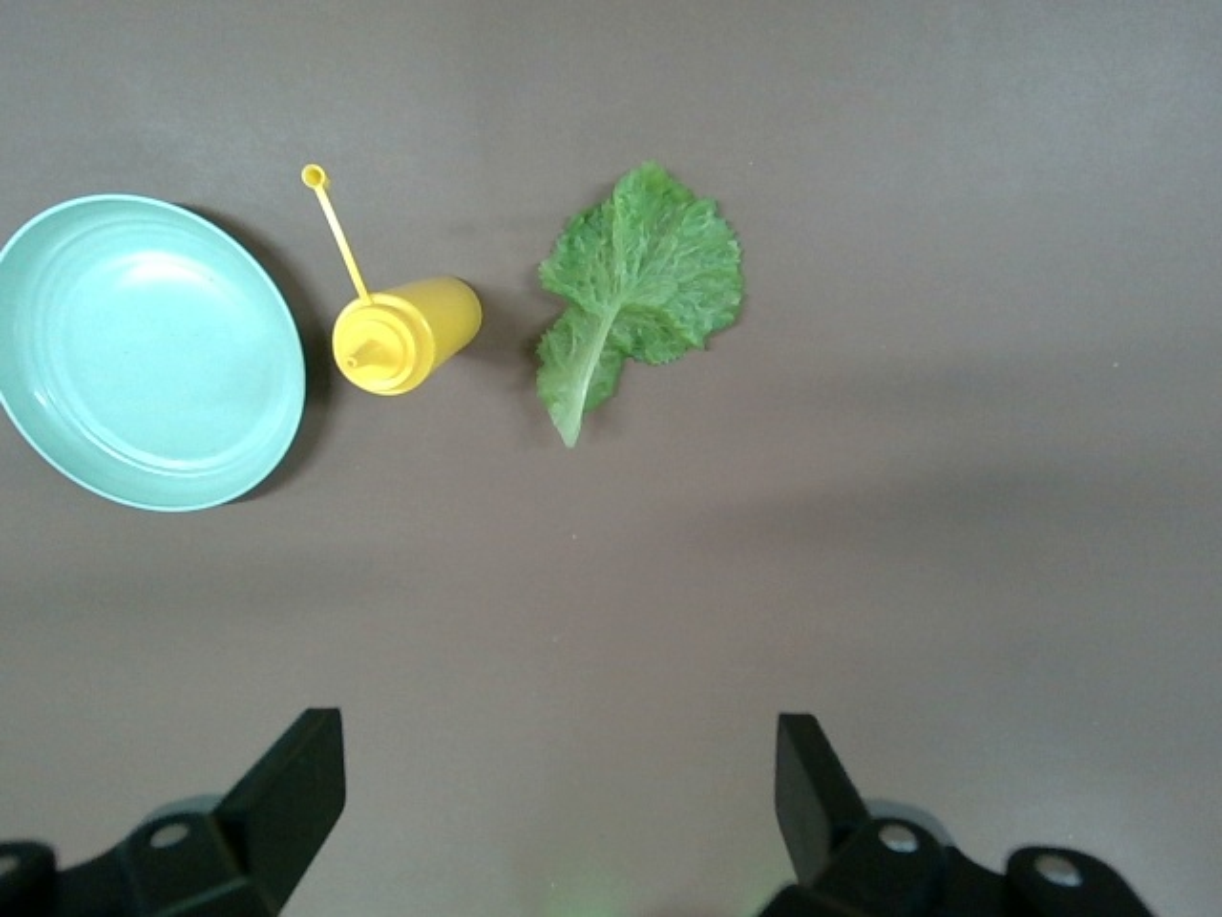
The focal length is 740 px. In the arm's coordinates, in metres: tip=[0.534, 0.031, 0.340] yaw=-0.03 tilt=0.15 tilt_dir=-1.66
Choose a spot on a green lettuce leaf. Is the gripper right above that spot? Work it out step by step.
Green lettuce leaf: at (646, 266)
Where the gripper would land: (598, 418)
Gap right in the picture ≈ 0.030 m
Gap up in the picture ≈ 0.099 m
Picture right, in the arm's axes = (cos(yaw), sin(yaw)) = (cos(-0.03), sin(-0.03)) = (1.000, -0.030)
Picture up, in the arm's axes = (-sin(yaw), cos(yaw)) = (0.030, 1.000)
Move = gap right × picture right + gap up × picture up = 0.030 × (1.000, -0.030) + 0.099 × (0.030, 1.000) = (0.033, 0.098) m
Target = tip + move = (0.534, 0.031) + (0.033, 0.098) = (0.567, 0.129) m
Distance to move = √(0.033² + 0.098²) = 0.103 m
Lined up (within 0.02 m)? 0.103 ≥ 0.02, so no
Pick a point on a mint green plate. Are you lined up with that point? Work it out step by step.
Mint green plate: at (155, 367)
Where the gripper would land: (598, 418)
Gap right in the picture ≈ -0.289 m
Gap up in the picture ≈ 0.039 m
Picture right, in the arm's axes = (cos(yaw), sin(yaw)) = (cos(-0.03), sin(-0.03)) = (1.000, -0.030)
Picture up, in the arm's axes = (-sin(yaw), cos(yaw)) = (0.030, 1.000)
Move = gap right × picture right + gap up × picture up = -0.289 × (1.000, -0.030) + 0.039 × (0.030, 1.000) = (-0.288, 0.048) m
Target = tip + move = (0.534, 0.031) + (-0.288, 0.048) = (0.246, 0.079) m
Distance to move = √((-0.288)² + 0.048²) = 0.292 m
Lined up (within 0.02 m)? 0.292 ≥ 0.02, so no
